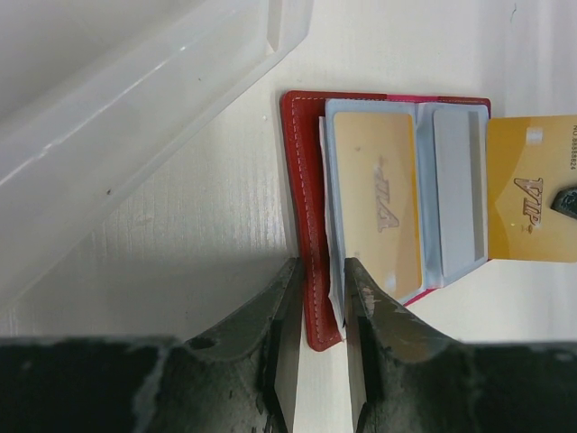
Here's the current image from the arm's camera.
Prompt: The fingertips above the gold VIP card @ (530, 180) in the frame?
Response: No.

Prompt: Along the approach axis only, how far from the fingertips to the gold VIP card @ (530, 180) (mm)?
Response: ~78 millimetres.

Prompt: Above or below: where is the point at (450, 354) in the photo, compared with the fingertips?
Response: Below.

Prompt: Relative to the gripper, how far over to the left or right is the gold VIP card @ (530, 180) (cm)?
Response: 12.0 centimetres to the right.

